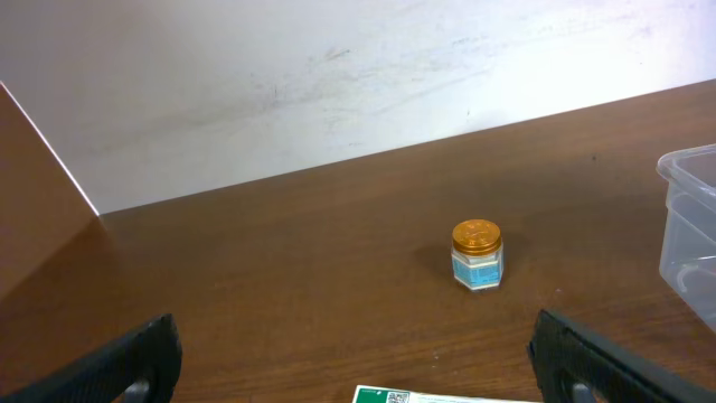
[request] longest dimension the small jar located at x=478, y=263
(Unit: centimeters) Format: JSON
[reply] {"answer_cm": 6.1}
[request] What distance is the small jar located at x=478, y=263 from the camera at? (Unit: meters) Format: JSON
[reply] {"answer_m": 0.300}
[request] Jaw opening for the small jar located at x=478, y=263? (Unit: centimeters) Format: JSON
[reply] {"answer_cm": 4.1}
